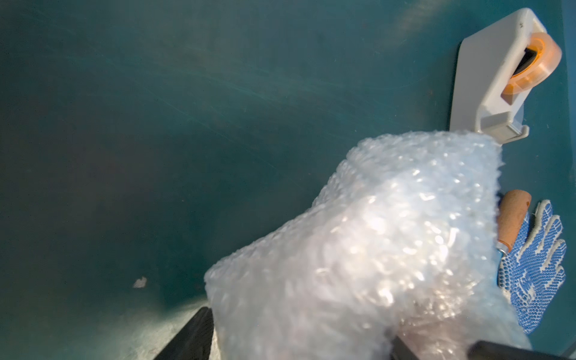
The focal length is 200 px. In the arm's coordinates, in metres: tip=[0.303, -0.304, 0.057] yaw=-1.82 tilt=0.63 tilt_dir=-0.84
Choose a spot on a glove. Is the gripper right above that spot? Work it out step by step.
Glove: pixel (520, 276)
Where the gripper would land: (262, 269)
Offset right in the picture ≈ 0.320 m
Offset up in the picture ≈ -0.048 m
Picture right, in the arm's axes = (cos(yaw), sin(yaw)) = (cos(-1.82), sin(-1.82)) = (-0.247, -0.969)
Picture up, in the arm's axes = (-sin(yaw), cos(yaw)) = (0.969, -0.247)
Move = offset right × picture right + offset up × picture up = 0.320 × (-0.247, -0.969) + (-0.048) × (0.969, -0.247) = (-0.126, -0.298) m
Target = tip + move = (0.303, -0.304) + (-0.126, -0.298) = (0.177, -0.602) m
Distance to move = √((-0.126)² + (-0.298)²) = 0.324 m
Lined up (within 0.02 m)? 0.324 ≥ 0.02, so no
